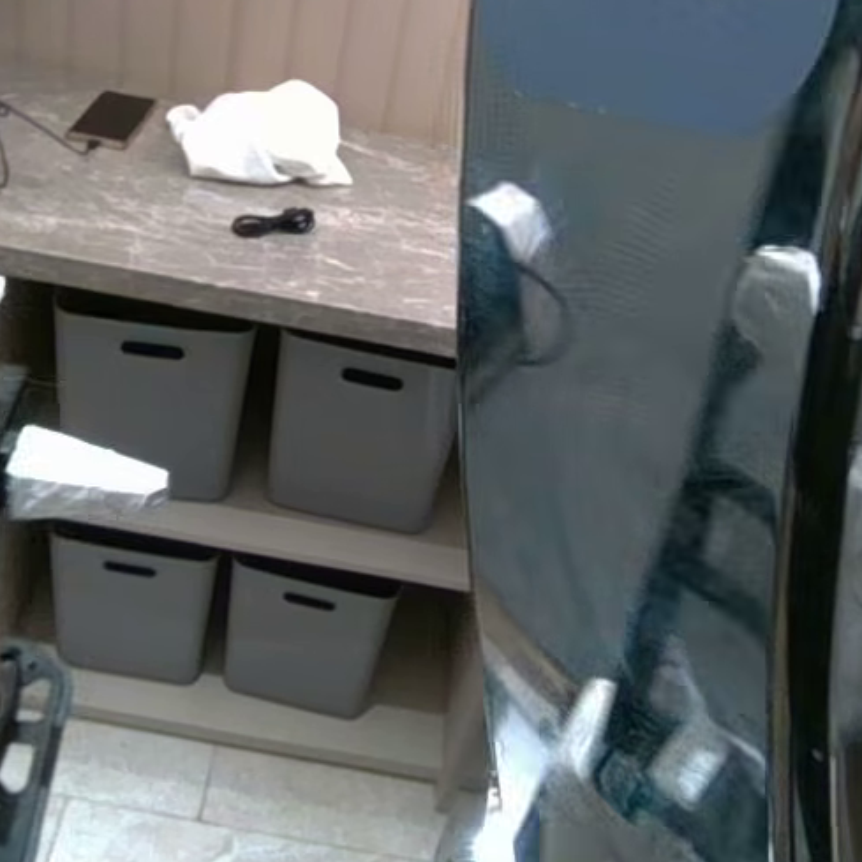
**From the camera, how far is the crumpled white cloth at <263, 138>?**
~1.45 m

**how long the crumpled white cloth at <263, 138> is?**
~0.21 m

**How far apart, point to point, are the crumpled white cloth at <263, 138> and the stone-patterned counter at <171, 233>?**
~0.22 m

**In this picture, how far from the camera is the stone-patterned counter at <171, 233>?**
~1.32 m

